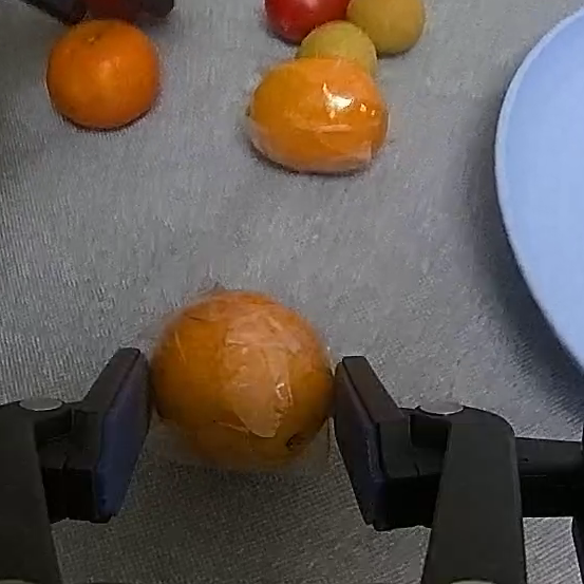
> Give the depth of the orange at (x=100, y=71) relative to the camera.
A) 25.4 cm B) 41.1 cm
A
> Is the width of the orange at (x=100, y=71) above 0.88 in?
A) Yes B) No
A
